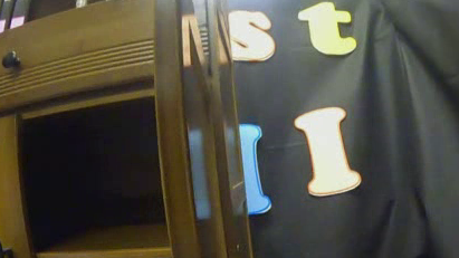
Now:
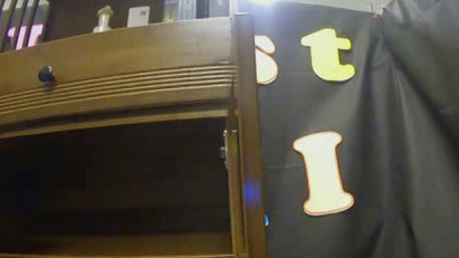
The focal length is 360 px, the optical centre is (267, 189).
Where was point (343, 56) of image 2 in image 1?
[343, 29]
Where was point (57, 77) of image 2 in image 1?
[21, 62]
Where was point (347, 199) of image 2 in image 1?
[354, 178]
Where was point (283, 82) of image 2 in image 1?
[281, 58]
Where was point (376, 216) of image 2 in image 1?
[386, 195]
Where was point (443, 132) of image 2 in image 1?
[453, 104]
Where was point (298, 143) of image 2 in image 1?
[300, 120]
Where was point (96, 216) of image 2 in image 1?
[86, 207]
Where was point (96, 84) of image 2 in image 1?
[61, 65]
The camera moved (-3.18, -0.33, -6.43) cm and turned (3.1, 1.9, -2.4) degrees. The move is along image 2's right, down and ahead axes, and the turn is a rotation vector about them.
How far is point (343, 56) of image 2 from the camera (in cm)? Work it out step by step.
In image 1: (343, 29)
Lens distortion: too large to triangulate
Depth by eye ≈ 143.6 cm
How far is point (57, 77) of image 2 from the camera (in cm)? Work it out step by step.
In image 1: (21, 62)
Lens distortion: too large to triangulate
Depth by eye ≈ 46.1 cm
